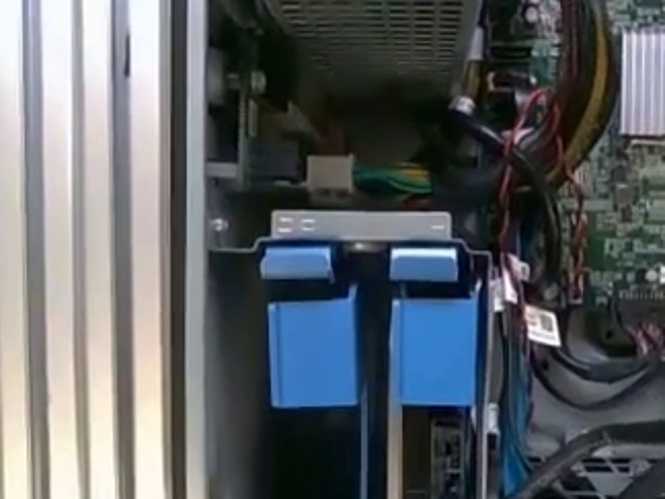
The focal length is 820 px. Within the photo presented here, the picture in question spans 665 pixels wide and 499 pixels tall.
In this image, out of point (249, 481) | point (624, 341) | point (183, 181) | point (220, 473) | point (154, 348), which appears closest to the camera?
point (183, 181)

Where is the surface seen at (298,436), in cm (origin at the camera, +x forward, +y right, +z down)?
(29.5, -1.2, 6.8)

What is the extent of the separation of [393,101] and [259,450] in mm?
141

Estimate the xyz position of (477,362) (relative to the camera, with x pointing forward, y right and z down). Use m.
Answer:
(0.198, 0.036, 0.028)

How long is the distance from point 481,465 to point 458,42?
117 millimetres

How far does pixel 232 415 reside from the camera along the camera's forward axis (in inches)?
9.17

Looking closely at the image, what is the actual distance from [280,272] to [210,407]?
1.51 inches

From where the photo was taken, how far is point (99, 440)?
0.36m

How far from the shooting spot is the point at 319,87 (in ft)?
0.92

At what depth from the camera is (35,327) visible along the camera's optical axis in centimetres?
36.6

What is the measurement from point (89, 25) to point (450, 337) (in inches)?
9.73

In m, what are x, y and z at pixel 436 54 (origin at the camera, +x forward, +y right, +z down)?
(0.245, 0.031, -0.058)

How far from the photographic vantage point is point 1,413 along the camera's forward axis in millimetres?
367

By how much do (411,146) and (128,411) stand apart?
0.554 feet

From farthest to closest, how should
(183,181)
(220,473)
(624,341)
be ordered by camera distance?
1. (624,341)
2. (220,473)
3. (183,181)

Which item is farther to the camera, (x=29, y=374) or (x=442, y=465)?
(x=29, y=374)

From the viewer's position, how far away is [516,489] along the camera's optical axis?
0.758 feet

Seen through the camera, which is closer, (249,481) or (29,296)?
(249,481)

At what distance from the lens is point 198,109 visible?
7.55 inches

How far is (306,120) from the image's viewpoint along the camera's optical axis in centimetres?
26.4

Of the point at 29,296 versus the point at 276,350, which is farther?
the point at 29,296

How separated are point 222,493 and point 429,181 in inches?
4.80

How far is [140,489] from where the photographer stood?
36.1 centimetres
